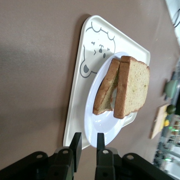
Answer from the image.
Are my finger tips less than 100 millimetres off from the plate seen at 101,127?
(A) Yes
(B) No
(B) No
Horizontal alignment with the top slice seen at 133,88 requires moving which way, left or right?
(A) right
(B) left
(A) right
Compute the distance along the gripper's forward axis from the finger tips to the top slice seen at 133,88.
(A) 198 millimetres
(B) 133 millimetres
(B) 133 millimetres
